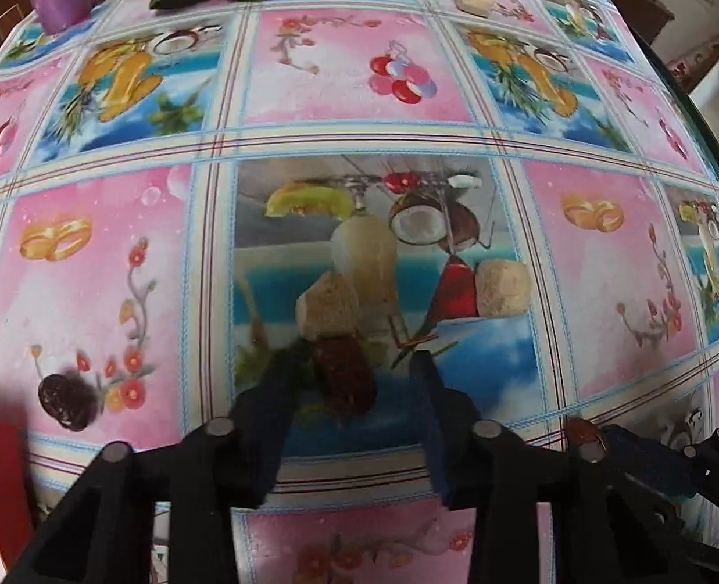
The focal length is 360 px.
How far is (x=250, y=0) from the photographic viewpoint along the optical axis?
19.9cm

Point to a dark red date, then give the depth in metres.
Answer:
(345, 373), 0.130 metres

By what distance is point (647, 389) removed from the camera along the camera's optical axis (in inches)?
5.58

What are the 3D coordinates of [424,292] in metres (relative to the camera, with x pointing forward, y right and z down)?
(0.143, 0.026, 0.000)

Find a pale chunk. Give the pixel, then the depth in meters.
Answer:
(501, 286), 0.129 meters

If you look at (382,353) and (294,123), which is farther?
(294,123)

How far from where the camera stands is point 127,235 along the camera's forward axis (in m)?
0.134

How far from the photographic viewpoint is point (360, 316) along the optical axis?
0.137 meters

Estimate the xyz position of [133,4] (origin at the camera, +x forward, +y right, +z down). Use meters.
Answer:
(0.195, -0.208, -0.261)

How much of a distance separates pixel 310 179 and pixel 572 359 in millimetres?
145

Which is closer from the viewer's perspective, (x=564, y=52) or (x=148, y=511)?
(x=148, y=511)

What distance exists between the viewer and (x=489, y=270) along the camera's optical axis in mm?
136

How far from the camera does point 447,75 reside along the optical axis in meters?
0.187

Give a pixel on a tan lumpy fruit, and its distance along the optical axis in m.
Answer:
(326, 304), 0.137 m

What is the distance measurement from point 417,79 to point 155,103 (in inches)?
6.07

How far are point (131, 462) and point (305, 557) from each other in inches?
3.12

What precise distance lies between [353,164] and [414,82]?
0.075 meters

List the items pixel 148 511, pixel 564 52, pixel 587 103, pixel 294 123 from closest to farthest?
pixel 148 511
pixel 294 123
pixel 587 103
pixel 564 52

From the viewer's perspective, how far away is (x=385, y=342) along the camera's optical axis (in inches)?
5.31

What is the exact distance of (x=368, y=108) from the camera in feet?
0.557
